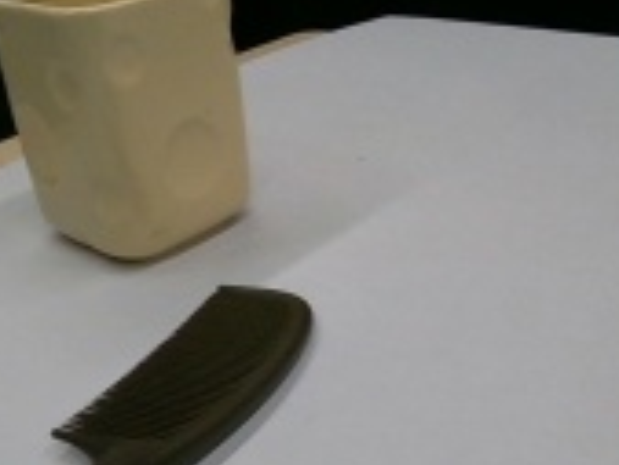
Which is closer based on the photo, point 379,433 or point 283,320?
point 379,433

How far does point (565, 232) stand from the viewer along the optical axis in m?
0.35

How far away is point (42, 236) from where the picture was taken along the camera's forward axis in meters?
0.38

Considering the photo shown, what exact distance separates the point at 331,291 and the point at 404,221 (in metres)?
0.07

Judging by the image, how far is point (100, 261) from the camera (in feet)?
1.17

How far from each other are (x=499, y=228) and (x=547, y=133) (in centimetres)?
12.3

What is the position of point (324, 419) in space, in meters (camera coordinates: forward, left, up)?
(0.249, -0.005, -0.059)

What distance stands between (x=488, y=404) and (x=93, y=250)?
0.650 ft

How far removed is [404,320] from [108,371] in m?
0.11

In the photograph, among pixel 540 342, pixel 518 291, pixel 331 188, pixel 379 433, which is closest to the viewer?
pixel 379 433

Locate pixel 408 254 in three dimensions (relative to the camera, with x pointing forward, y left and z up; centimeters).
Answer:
(34.1, -4.2, -1.0)

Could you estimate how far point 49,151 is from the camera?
1.122ft

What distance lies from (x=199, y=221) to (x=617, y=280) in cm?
17.5

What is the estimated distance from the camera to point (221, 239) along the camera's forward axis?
1.195 feet

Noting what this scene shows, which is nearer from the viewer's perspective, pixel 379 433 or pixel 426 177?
pixel 379 433

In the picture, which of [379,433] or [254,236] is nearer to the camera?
[379,433]

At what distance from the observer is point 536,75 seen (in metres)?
0.55

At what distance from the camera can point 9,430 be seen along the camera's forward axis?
0.829 feet

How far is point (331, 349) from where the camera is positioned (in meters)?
0.28

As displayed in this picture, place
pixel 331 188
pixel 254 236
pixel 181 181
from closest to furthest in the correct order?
pixel 181 181 → pixel 254 236 → pixel 331 188

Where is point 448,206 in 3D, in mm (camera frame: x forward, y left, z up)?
(379, -65, 11)

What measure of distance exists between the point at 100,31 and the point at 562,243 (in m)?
0.20

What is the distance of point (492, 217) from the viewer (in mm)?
366
